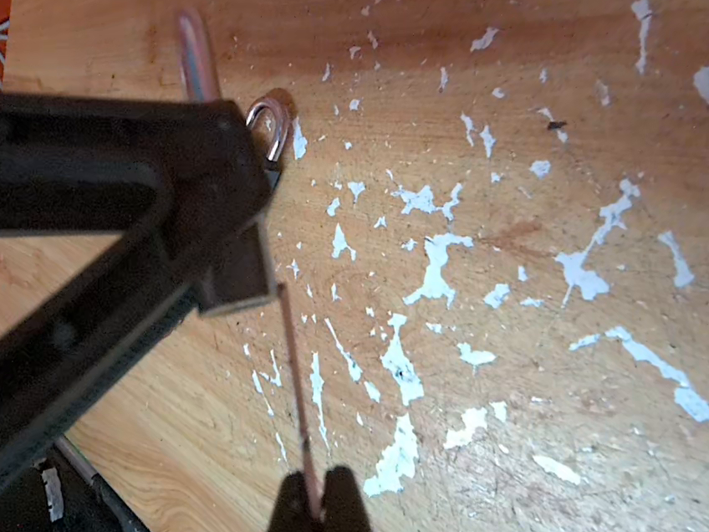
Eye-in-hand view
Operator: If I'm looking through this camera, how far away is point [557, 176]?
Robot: 18.8 centimetres.
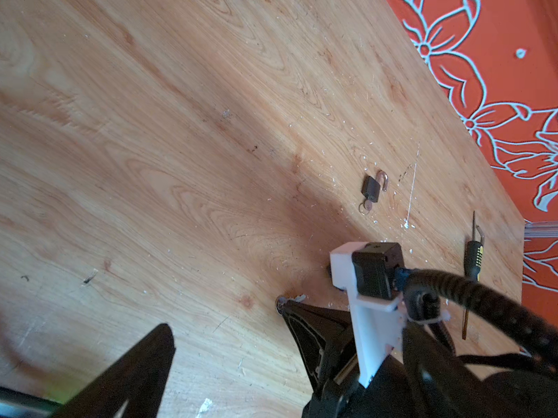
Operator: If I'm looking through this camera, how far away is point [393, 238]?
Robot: 39.4 centimetres.
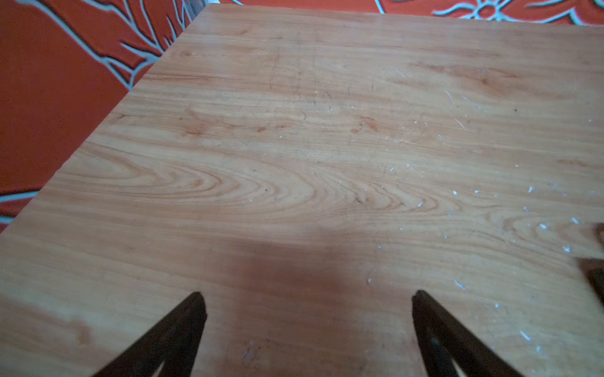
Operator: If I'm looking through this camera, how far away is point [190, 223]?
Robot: 17.2 centimetres.
